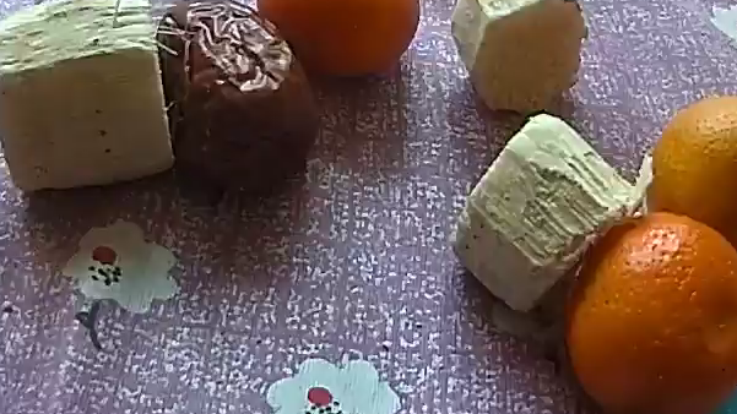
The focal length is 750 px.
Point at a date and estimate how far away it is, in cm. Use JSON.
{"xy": [237, 108], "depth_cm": 12.9}
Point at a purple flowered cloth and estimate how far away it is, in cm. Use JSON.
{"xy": [222, 349], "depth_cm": 12.4}
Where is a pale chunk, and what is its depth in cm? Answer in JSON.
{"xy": [80, 90], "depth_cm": 12.4}
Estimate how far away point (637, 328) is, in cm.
10.1
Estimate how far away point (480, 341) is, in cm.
12.4
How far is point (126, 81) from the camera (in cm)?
12.5
